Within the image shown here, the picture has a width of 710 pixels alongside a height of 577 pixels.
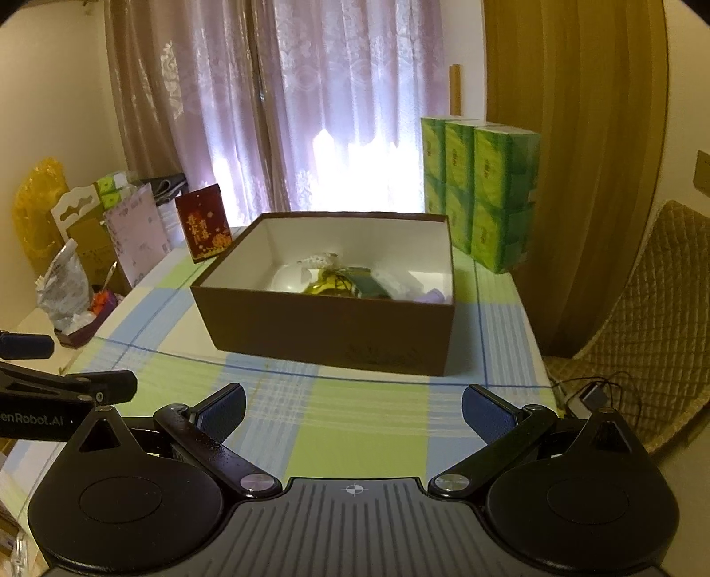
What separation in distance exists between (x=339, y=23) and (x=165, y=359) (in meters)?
1.488

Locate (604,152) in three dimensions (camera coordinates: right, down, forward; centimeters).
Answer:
(58.7, -36.6, 55.1)

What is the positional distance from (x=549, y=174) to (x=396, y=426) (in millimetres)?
649

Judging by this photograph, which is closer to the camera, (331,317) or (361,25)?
(331,317)

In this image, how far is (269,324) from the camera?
423 mm

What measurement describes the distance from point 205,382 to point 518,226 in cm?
57.8

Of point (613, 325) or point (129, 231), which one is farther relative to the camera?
point (129, 231)

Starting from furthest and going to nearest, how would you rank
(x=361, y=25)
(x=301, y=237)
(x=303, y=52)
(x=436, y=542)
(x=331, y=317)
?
1. (x=303, y=52)
2. (x=361, y=25)
3. (x=301, y=237)
4. (x=331, y=317)
5. (x=436, y=542)

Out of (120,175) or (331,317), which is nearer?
(331,317)

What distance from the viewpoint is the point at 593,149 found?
1.823ft

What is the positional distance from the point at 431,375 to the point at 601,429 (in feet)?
1.186

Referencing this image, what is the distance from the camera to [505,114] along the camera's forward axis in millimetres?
566

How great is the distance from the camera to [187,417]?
86 millimetres

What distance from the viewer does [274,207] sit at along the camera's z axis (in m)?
1.640

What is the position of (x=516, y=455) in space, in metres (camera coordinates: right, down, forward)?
(0.037, 0.034, 0.064)

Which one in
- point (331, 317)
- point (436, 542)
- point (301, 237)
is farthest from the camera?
point (301, 237)

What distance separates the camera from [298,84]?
1.282m

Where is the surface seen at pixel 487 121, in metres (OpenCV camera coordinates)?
(0.267, -0.371, 0.549)

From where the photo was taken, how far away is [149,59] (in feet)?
3.898

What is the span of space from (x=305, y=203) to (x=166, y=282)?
1.101 metres

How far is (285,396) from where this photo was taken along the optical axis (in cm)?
41.6

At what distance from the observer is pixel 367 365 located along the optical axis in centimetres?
43.5

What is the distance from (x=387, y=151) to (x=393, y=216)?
3.435 feet
